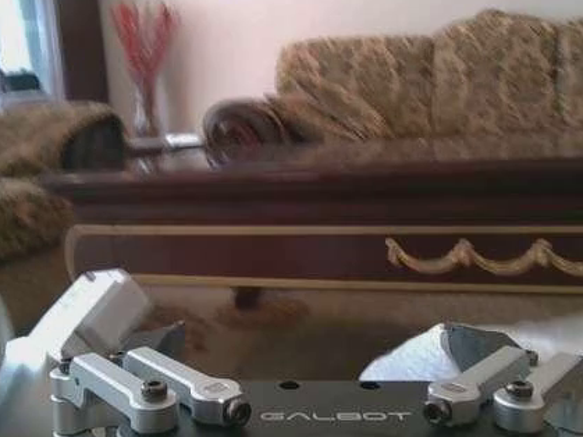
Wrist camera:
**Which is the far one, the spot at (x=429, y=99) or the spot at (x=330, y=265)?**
spot at (x=429, y=99)

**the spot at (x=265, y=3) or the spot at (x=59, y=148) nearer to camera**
spot at (x=59, y=148)

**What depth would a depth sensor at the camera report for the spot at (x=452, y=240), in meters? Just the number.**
0.83

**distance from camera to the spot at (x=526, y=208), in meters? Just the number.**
0.79

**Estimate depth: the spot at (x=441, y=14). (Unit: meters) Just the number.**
2.69

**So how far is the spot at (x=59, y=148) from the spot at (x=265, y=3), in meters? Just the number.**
1.70

